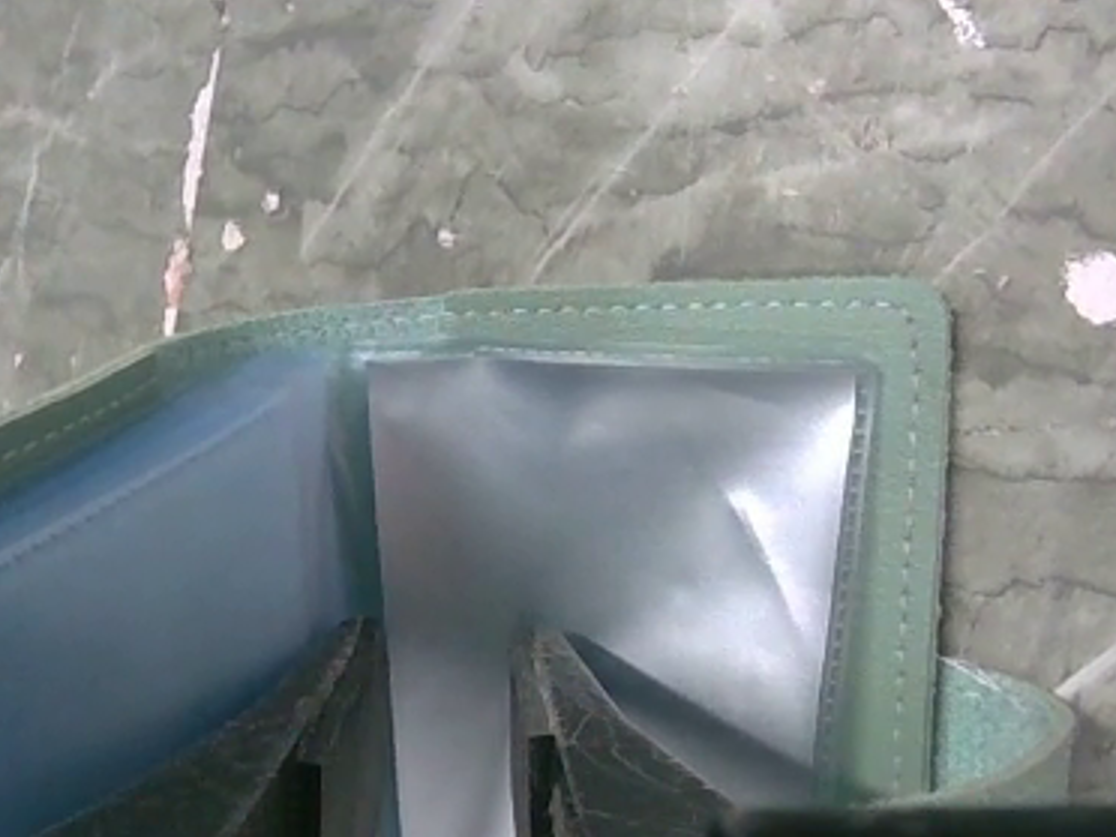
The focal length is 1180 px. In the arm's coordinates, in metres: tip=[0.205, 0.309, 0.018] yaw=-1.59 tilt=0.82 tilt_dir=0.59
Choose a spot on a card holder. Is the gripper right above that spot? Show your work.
Card holder: pixel (652, 547)
Where the gripper would land: (497, 622)
Error right in the image ≈ 0.021 m
Error up in the image ≈ 0.013 m
Image right, in the arm's axes = (cos(yaw), sin(yaw)) = (cos(-1.59), sin(-1.59)) = (-0.019, -1.000)
Image up, in the arm's axes = (-sin(yaw), cos(yaw)) = (1.000, -0.019)
Move = error right × image right + error up × image up = 0.021 × (-0.019, -1.000) + 0.013 × (1.000, -0.019) = (0.013, -0.021) m
Target = tip + move = (0.205, 0.309) + (0.013, -0.021) = (0.218, 0.288) m
Distance to move = √(0.013² + (-0.021)²) = 0.025 m
Lined up (within 0.02 m)? 0.025 ≥ 0.02, so no
